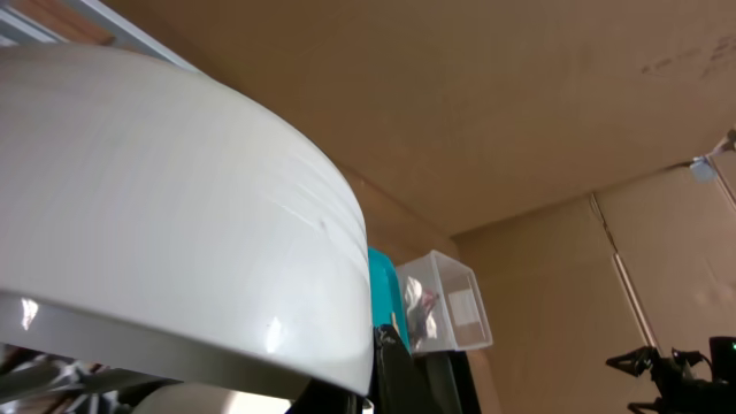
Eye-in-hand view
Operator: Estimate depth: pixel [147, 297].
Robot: From where the picture was taken, pixel [147, 297] is about 50 mm away.
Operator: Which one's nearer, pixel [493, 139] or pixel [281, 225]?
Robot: Between pixel [493, 139] and pixel [281, 225], the one closer to the camera is pixel [281, 225].
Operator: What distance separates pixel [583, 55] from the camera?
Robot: From the lens, pixel [583, 55] is about 541 mm away.
